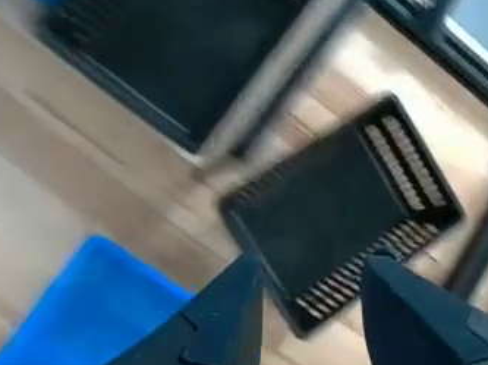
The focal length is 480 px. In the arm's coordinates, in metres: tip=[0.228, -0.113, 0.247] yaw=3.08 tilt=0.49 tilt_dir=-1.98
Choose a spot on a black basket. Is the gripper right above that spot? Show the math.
Black basket: pixel (170, 18)
Going straight down, the gripper lands at: (220, 247)
Offset right in the image ≈ -0.041 m
Offset up in the image ≈ 0.158 m
Image right, in the arm's axes = (cos(yaw), sin(yaw)) = (cos(3.08), sin(3.08)) = (-0.998, 0.062)
Image up, in the arm's axes = (-sin(yaw), cos(yaw)) = (-0.062, -0.998)
Move = offset right × image right + offset up × image up = -0.041 × (-0.998, 0.062) + 0.158 × (-0.062, -0.998) = (0.031, -0.160) m
Target = tip + move = (0.228, -0.113) + (0.031, -0.160) = (0.259, -0.273) m
Distance to move = √(0.031² + (-0.160)²) = 0.163 m
Lined up (within 0.02 m)? 0.163 ≥ 0.02, so no
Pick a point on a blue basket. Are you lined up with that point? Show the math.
Blue basket: pixel (109, 299)
Going straight down, the gripper lands at: (220, 247)
Offset right in the image ≈ -0.080 m
Offset up in the image ≈ -0.038 m
Image right, in the arm's axes = (cos(yaw), sin(yaw)) = (cos(3.08), sin(3.08)) = (-0.998, 0.062)
Image up, in the arm's axes = (-sin(yaw), cos(yaw)) = (-0.062, -0.998)
Move = offset right × image right + offset up × image up = -0.080 × (-0.998, 0.062) + (-0.038) × (-0.062, -0.998) = (0.082, 0.033) m
Target = tip + move = (0.228, -0.113) + (0.082, 0.033) = (0.310, -0.080) m
Distance to move = √(0.082² + 0.033²) = 0.088 m
Lined up (within 0.02 m)? 0.088 ≥ 0.02, so no
